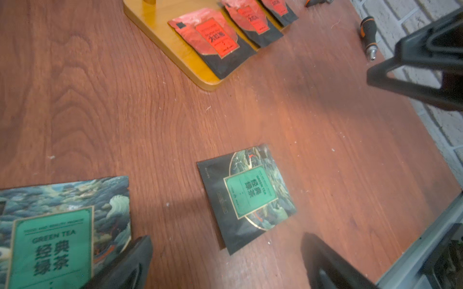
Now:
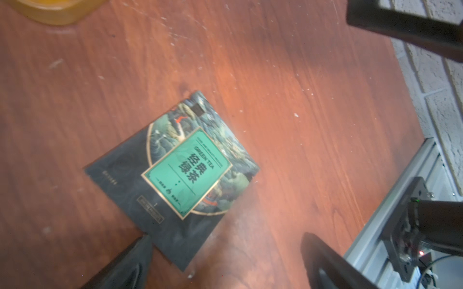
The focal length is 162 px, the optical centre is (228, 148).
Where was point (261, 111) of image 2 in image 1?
[308, 144]
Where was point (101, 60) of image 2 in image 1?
[225, 107]
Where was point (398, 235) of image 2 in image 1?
[441, 273]
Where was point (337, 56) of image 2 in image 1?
[361, 111]
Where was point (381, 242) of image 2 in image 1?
[423, 275]
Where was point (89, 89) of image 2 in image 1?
[220, 121]
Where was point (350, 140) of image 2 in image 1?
[380, 175]
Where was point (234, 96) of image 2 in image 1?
[290, 132]
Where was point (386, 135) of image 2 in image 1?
[415, 178]
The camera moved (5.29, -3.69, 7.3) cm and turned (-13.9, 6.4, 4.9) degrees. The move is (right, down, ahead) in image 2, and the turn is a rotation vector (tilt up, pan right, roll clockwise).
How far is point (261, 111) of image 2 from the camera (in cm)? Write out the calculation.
Match in image 1: (308, 144)
Lens distortion: small
Corrected for the turn = (308, 144) rotated by (13.9, -6.4, -4.9) degrees = (287, 99)
Disparity in x = 287 - 261 = 26 px
Pixels from centre = 287 - 228 = 59 px
Depth = (focal length * move right - pixels from centre * move ahead) / disparity = (162 * 5.29 - 59 * 7.3) / 26 = (856.98 - 430.7) / 26 = 426.28 / 26 = 16.4 cm
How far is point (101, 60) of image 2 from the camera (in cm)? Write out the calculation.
Match in image 1: (225, 107)
Lens distortion: small, but non-square pixels can throw off triangulation
Depth: about 10.6 cm
